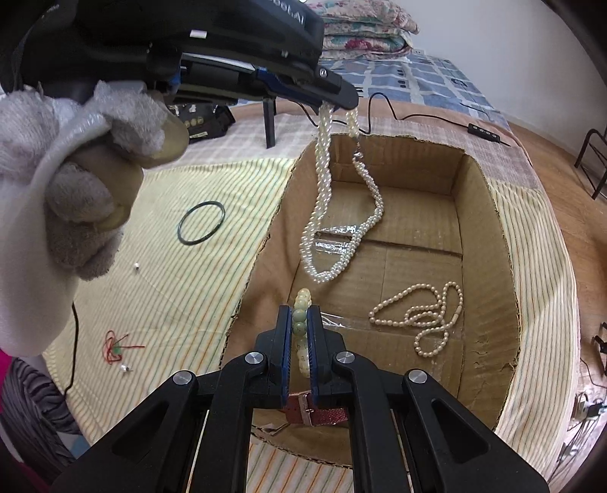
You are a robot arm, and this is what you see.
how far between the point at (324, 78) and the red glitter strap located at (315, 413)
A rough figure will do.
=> Roughly 168 mm in a straight line.
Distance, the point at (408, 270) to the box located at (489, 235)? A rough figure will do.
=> I get 79 mm.
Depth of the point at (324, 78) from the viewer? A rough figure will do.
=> That's 92 mm.
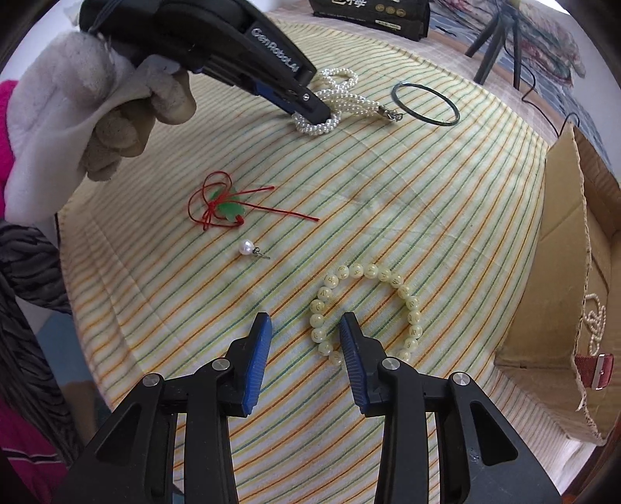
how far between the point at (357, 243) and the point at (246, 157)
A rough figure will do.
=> Roughly 99 mm in a straight line.
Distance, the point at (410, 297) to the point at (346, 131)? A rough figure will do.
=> I get 124 mm.
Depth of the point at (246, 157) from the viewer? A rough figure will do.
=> That's 156 mm.
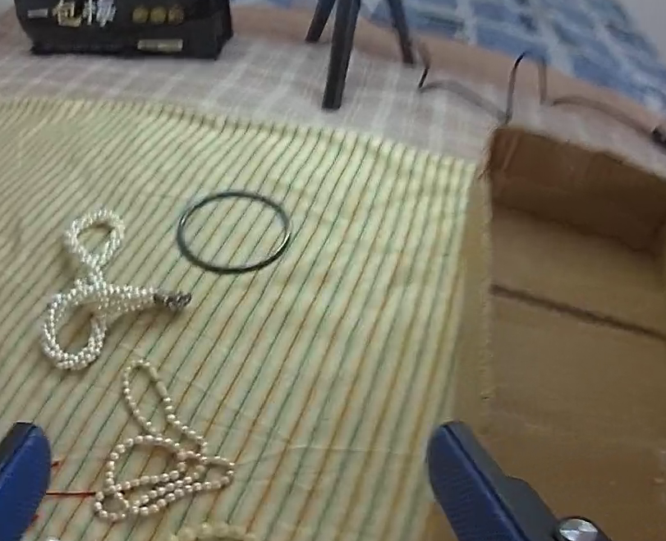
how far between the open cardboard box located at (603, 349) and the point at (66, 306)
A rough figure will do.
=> Roughly 309 mm in a straight line.
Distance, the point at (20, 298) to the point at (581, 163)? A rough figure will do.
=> I get 368 mm.
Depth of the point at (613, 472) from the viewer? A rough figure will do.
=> That's 221 mm.
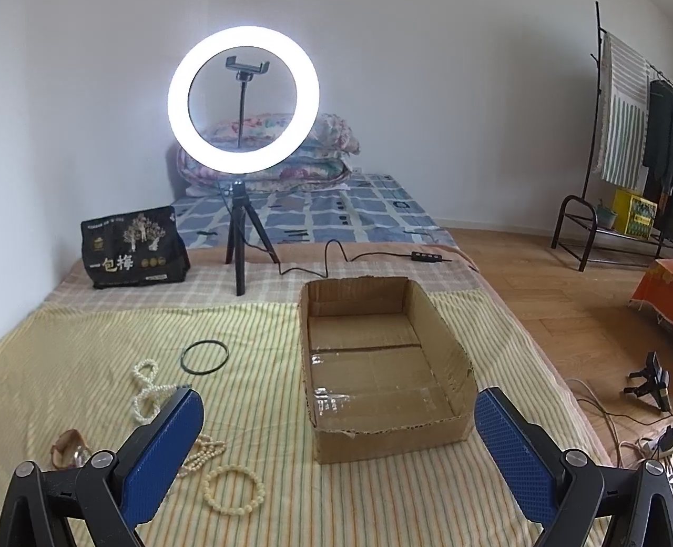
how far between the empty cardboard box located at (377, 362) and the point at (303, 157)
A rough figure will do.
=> Roughly 1034 mm in a straight line.
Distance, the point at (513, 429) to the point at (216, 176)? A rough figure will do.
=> I get 1333 mm.
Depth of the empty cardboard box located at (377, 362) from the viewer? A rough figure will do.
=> That's 403 mm.
